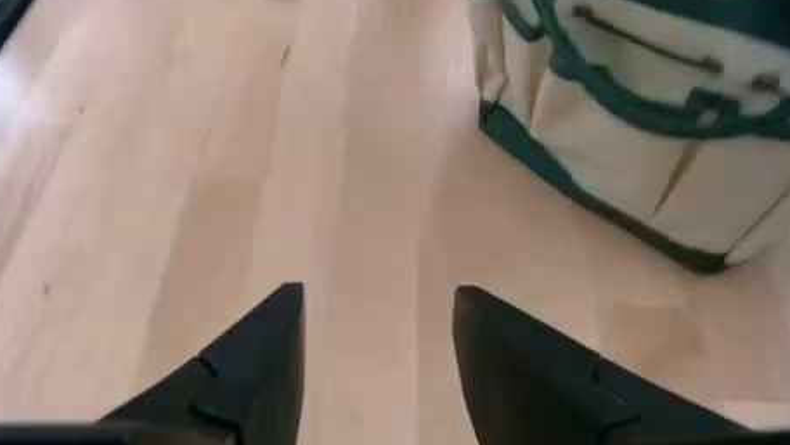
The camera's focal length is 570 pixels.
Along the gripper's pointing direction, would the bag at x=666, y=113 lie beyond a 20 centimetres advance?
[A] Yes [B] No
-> [B] No
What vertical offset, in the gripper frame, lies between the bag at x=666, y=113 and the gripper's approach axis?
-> 1.3 centimetres up
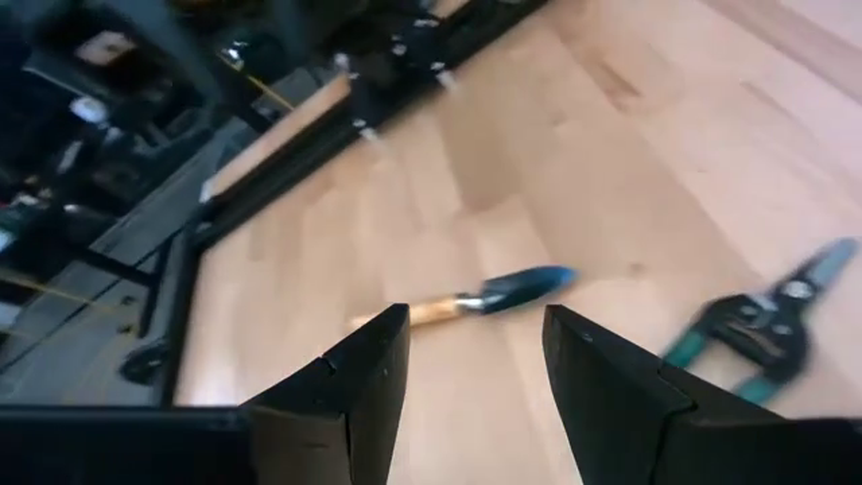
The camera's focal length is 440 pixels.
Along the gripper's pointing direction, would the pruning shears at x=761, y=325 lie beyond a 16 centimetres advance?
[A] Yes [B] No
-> [B] No
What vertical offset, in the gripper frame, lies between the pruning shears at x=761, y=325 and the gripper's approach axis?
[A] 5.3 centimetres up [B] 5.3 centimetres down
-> [B] 5.3 centimetres down
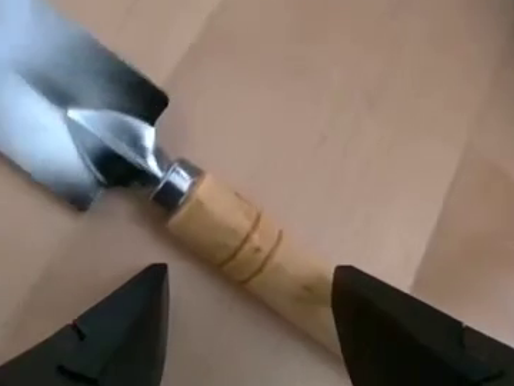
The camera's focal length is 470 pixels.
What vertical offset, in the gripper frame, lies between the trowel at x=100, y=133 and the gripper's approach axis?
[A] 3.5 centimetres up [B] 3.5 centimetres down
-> [A] 3.5 centimetres up
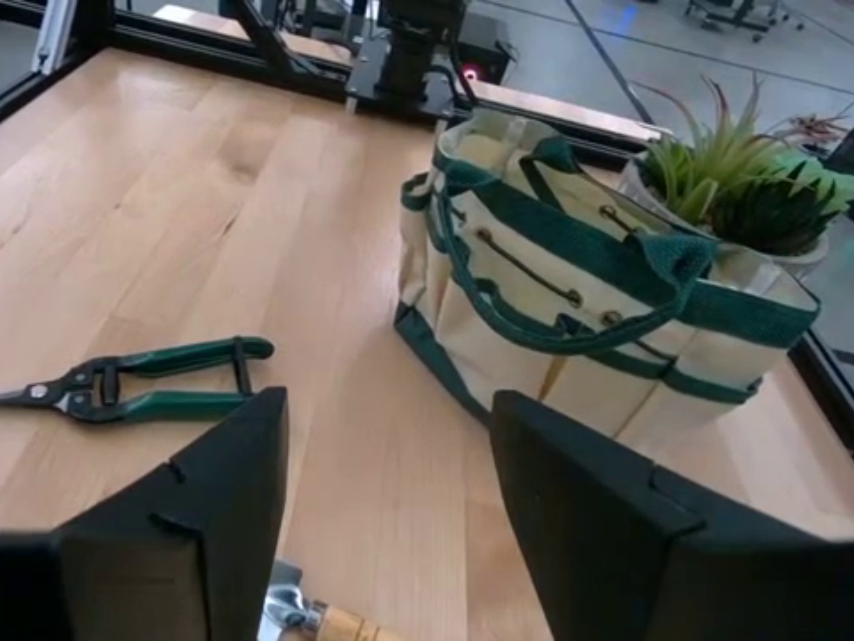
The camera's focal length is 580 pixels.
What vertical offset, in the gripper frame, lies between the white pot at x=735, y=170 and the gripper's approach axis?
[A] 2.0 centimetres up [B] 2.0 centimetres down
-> [A] 2.0 centimetres up
